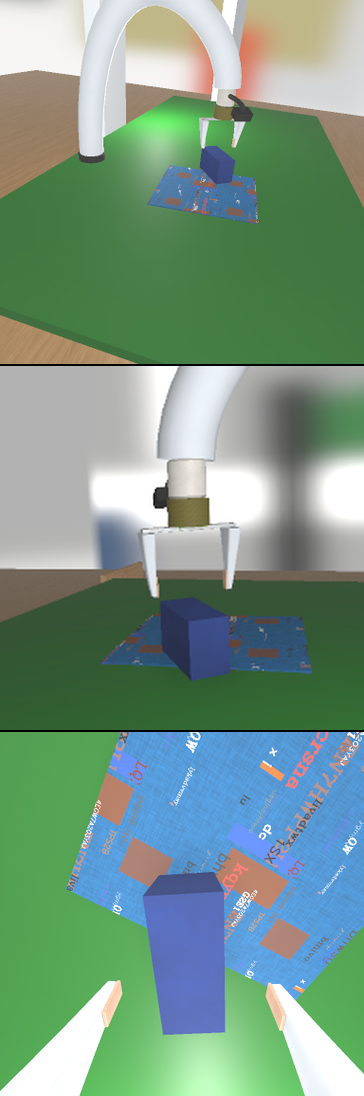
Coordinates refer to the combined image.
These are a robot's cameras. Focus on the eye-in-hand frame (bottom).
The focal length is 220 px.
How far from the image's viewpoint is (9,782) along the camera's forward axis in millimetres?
204

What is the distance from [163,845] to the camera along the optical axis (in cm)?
21.3

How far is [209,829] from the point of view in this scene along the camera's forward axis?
0.206 m

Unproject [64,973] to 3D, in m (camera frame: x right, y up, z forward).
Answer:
(-0.142, -0.073, 0.274)

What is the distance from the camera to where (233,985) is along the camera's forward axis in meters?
0.269

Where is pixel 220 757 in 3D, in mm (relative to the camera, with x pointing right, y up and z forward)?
(32, 131, 186)

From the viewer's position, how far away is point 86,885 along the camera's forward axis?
0.230 metres

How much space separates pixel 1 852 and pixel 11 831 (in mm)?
24

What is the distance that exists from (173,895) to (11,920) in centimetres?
21.0

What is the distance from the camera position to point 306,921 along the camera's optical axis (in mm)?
232

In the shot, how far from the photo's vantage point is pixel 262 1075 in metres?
0.323

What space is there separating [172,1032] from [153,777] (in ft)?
0.733

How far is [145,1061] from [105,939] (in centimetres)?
20.0

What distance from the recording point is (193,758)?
7.38 inches

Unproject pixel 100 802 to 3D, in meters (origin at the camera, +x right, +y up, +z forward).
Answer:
(-0.073, 0.099, 0.203)

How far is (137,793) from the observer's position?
0.652ft

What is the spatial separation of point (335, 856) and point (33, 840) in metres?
0.292
